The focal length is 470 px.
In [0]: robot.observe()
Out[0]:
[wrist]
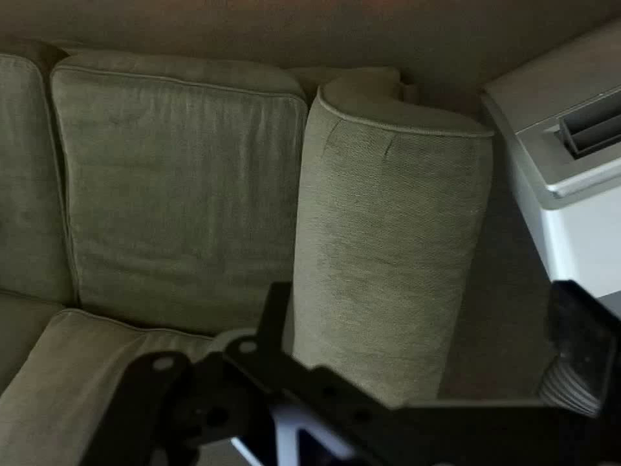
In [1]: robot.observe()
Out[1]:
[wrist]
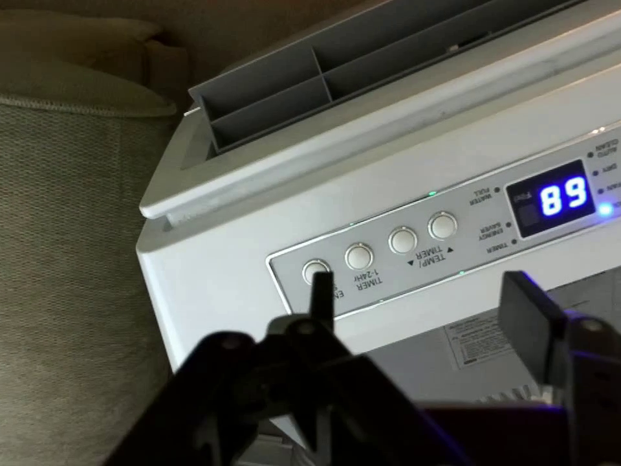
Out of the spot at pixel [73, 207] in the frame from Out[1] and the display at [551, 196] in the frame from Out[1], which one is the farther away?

the spot at pixel [73, 207] in the frame from Out[1]

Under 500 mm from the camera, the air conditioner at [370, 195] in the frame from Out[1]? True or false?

true

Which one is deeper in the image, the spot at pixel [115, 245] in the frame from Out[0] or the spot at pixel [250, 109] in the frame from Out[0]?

the spot at pixel [115, 245] in the frame from Out[0]

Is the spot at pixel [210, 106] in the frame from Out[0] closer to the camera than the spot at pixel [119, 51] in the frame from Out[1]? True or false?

false

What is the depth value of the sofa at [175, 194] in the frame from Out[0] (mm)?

1028 mm

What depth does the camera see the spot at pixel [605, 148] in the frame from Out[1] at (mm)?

236 mm

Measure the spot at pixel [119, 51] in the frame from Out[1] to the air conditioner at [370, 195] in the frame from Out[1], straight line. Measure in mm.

658 mm

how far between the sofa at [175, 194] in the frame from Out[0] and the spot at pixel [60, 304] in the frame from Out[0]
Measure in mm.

477 mm

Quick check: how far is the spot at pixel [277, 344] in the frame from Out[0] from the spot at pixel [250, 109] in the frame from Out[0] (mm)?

846 mm

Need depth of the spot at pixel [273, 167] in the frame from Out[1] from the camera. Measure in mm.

264 mm

